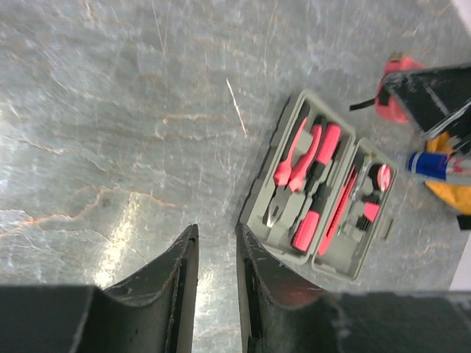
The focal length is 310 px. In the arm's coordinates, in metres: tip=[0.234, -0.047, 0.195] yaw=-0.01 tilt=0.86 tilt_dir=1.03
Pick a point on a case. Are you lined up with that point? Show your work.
Case: at (342, 259)
Going straight down, the gripper lands at: (122, 188)
Gap right in the picture ≈ 0.336 m
Gap up in the picture ≈ -0.141 m
Picture right, in the arm's axes = (cos(yaw), sin(yaw)) = (cos(-0.01), sin(-0.01)) = (1.000, -0.010)
Picture up, in the arm's axes = (-sin(yaw), cos(yaw)) = (0.010, 1.000)
Move = gap right × picture right + gap up × picture up = 0.336 × (1.000, -0.010) + (-0.141) × (0.010, 1.000) = (0.335, -0.144) m
New position = tip + move = (0.234, -0.047) + (0.335, -0.144) = (0.569, -0.191) m
Length of the move = √(0.335² + (-0.144)²) = 0.365 m
Lined up (within 0.02 m)? 0.365 ≥ 0.02, so no
